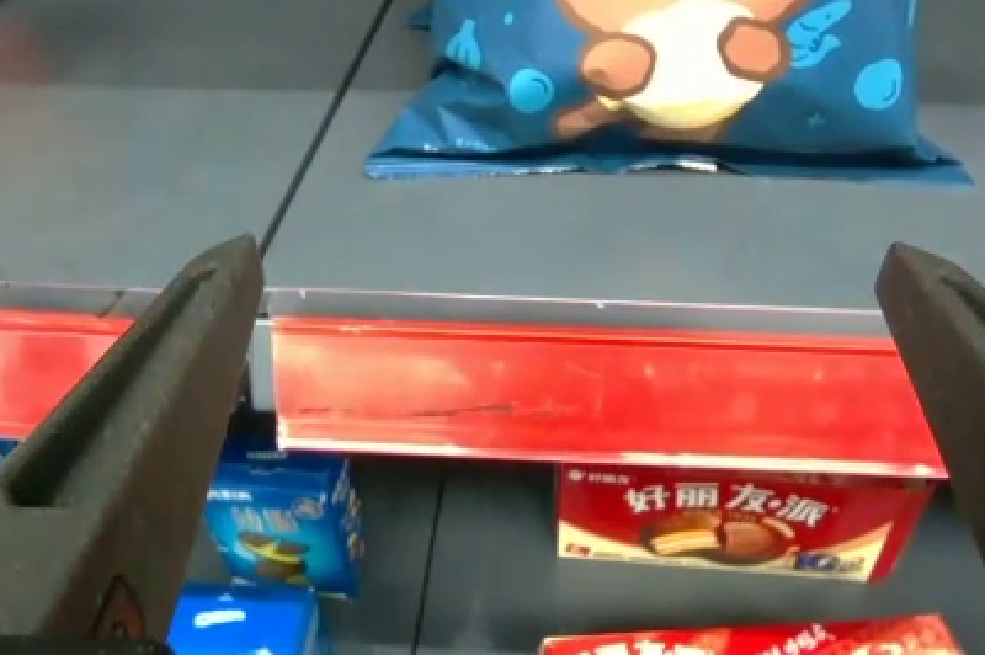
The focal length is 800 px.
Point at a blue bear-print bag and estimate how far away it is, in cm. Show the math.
Position in the image: (673, 23)
Endpoints: (433, 10), (913, 14)
Span in the image = √((913 − 433)² + (14 − 10)²) = 480 px
Physical span ≈ 15.9 cm
Distance = focal length × physical span / span in the image = 800 × 15.9 / 480 = 26.5 cm
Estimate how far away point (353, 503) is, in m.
0.58
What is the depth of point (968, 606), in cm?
59.2
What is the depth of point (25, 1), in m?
0.42
